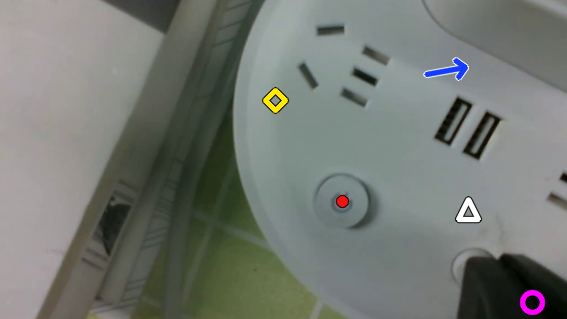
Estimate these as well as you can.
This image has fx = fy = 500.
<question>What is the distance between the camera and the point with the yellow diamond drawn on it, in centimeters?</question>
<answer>Maybe 14.9 cm.</answer>
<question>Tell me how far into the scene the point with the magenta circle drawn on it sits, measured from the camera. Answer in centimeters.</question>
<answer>The depth is 9.5 cm.</answer>
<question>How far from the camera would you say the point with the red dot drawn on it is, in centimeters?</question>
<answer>Approximately 14.6 cm.</answer>
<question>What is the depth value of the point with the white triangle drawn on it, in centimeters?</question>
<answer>Depth: 14.3 cm.</answer>
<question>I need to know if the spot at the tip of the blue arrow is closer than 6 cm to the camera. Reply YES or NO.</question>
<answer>NO</answer>
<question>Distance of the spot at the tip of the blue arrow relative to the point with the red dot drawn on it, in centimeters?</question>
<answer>They're about 5.1 cm apart.</answer>
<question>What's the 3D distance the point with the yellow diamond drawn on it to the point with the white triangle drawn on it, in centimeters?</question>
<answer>That's roughly 6.5 cm.</answer>
